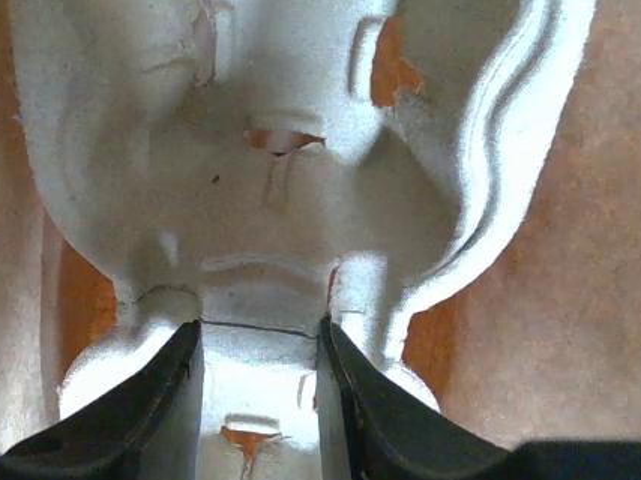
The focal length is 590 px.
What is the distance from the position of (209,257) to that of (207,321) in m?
0.02

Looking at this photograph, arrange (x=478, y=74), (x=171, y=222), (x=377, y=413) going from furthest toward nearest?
1. (x=171, y=222)
2. (x=478, y=74)
3. (x=377, y=413)

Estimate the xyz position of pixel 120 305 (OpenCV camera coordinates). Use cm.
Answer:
(-4.8, 1.6, 13.9)

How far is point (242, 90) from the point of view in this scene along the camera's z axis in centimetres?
14.2

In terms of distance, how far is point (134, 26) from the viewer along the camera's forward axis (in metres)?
0.12

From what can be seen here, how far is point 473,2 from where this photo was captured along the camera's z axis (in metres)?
0.11

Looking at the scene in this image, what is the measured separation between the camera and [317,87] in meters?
0.14

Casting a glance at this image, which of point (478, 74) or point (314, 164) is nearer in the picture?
point (478, 74)

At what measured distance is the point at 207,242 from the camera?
0.441 ft

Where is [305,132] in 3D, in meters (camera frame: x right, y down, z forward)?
(-0.004, -0.026, 0.145)

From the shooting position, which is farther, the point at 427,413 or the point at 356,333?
the point at 356,333

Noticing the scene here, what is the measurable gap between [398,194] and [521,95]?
37mm

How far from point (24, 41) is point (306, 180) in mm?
68

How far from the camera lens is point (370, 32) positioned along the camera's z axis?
135mm

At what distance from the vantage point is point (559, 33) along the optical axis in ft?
0.35

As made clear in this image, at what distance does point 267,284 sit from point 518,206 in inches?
2.20

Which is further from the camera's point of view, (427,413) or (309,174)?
(309,174)

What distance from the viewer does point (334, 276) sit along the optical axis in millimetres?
136

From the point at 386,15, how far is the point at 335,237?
0.165 feet

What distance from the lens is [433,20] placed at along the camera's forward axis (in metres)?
0.12

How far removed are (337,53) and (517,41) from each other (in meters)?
0.04

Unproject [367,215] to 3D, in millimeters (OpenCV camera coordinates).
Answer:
(11, -6, 141)

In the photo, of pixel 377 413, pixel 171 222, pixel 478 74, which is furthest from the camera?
pixel 171 222
